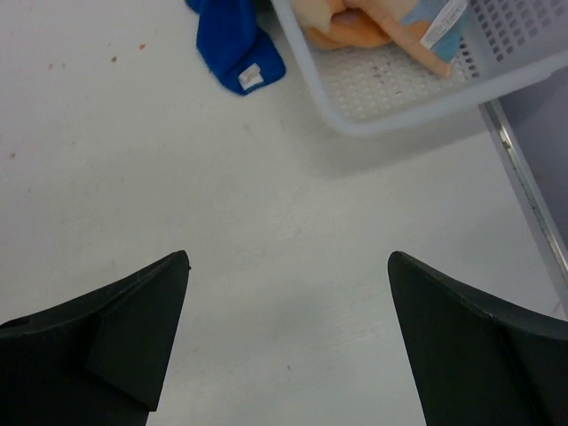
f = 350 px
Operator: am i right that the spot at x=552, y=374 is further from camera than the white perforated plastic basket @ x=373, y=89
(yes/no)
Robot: No
